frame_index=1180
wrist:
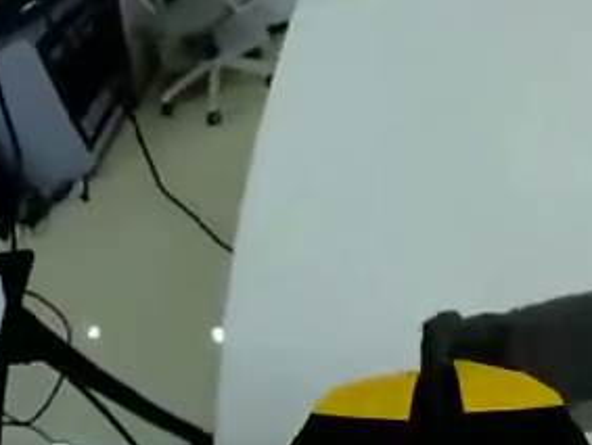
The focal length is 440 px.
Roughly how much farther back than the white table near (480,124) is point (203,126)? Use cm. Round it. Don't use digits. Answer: One hundred fifty-four centimetres.
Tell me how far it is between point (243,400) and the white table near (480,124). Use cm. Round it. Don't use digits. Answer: Thirty-three centimetres.
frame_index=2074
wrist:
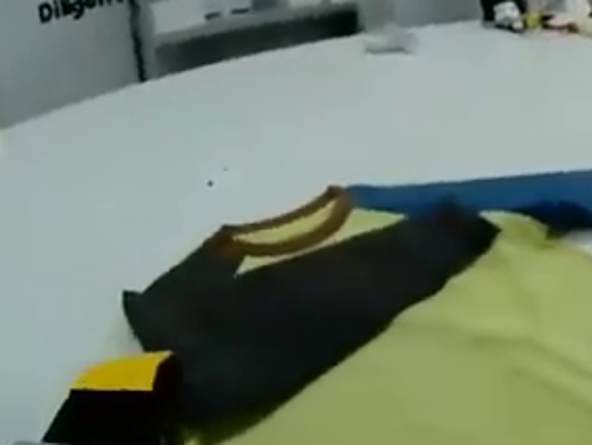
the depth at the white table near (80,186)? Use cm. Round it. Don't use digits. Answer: Fifty-six centimetres.
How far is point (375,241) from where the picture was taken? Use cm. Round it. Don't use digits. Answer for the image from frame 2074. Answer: Thirty-eight centimetres.
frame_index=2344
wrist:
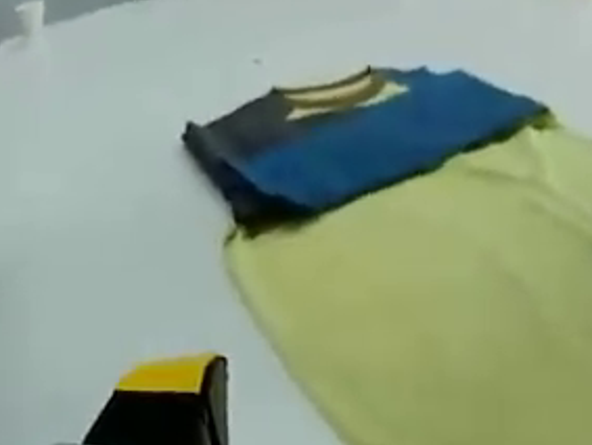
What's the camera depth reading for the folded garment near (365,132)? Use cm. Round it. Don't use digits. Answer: Thirty-nine centimetres.
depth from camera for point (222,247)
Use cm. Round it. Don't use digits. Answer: Thirty centimetres.
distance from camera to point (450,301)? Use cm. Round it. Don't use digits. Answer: Twenty-five centimetres.
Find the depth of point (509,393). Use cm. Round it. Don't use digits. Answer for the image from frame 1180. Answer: Nine centimetres.
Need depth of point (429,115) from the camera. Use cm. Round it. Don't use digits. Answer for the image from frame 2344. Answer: Forty-one centimetres.
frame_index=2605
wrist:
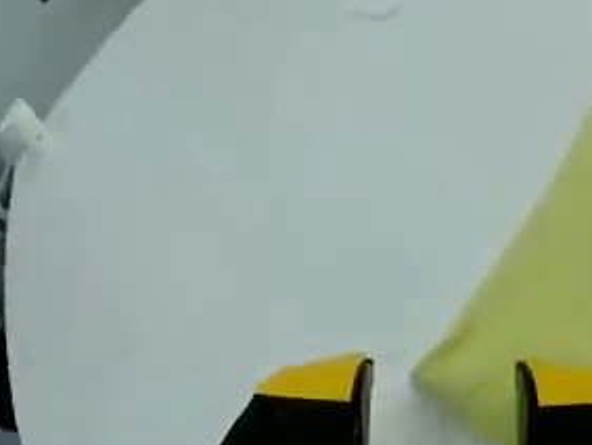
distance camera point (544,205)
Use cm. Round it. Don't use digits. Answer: Fourteen centimetres.
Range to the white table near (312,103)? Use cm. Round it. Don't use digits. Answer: Twenty-five centimetres.
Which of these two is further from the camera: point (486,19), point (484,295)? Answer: Point (486,19).
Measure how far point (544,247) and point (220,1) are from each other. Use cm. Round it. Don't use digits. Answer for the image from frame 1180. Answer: One hundred eighty centimetres.
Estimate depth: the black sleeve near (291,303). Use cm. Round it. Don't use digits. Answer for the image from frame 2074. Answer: Thirty-four centimetres.
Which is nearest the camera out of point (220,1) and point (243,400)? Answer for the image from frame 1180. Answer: Point (243,400).
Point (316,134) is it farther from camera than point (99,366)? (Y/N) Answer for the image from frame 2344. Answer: Y.
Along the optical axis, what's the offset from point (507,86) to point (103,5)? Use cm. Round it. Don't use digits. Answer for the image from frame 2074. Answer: One hundred forty-seven centimetres.
